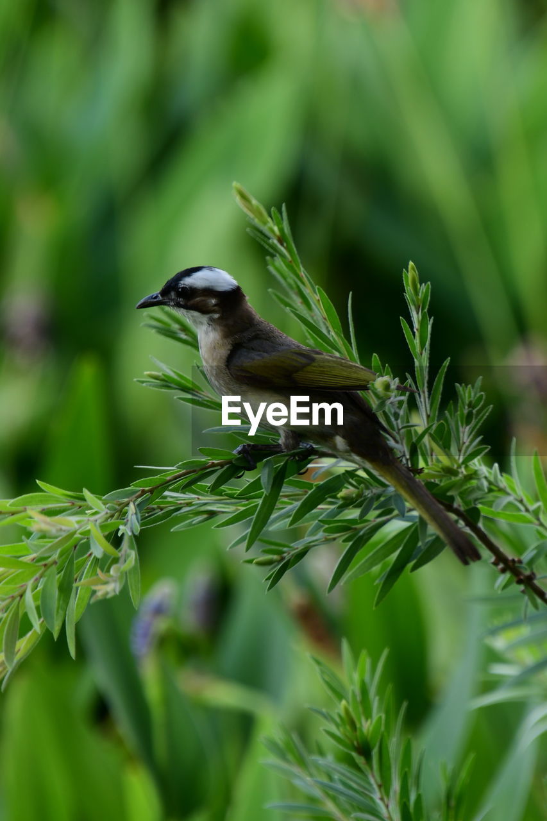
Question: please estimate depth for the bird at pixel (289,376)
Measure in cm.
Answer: 63.4 cm

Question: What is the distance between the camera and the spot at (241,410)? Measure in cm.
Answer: 62.8 cm

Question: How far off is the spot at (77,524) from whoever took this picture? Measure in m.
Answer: 0.585 m

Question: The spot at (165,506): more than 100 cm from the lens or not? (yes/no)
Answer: no

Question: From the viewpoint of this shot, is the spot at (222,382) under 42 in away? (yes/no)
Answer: yes

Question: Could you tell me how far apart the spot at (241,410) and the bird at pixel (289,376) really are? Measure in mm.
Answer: 25 mm

